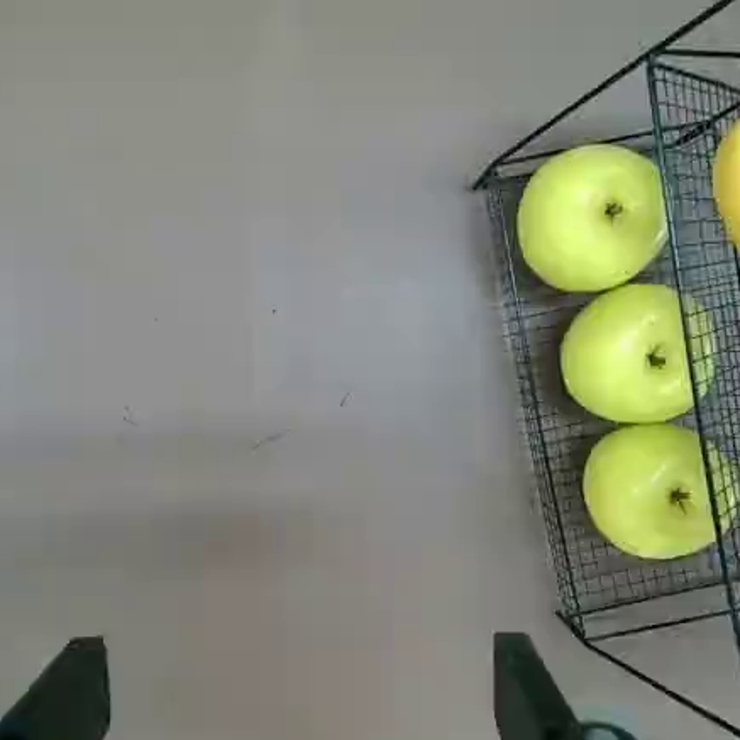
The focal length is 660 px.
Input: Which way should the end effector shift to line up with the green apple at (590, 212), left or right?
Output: right
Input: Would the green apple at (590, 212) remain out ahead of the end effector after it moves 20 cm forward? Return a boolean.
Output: true
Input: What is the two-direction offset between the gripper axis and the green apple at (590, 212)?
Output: 18.5 cm to the right, 15.9 cm up
